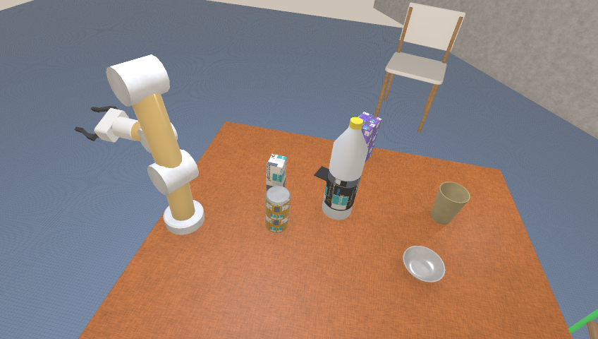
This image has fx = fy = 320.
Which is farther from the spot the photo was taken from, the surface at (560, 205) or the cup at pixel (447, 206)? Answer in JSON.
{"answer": "surface at (560, 205)"}

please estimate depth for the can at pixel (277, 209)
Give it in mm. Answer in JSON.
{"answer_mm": 811}

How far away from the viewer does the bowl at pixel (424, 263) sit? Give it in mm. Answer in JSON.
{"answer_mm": 837}

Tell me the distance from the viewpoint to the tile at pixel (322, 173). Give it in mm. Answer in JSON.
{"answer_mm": 1072}

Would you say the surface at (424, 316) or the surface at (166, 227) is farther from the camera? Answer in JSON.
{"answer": "surface at (166, 227)"}

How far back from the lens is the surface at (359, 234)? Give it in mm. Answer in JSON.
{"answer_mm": 898}

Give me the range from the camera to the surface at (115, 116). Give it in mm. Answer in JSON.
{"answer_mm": 994}

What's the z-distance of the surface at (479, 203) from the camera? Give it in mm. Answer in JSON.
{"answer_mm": 1028}

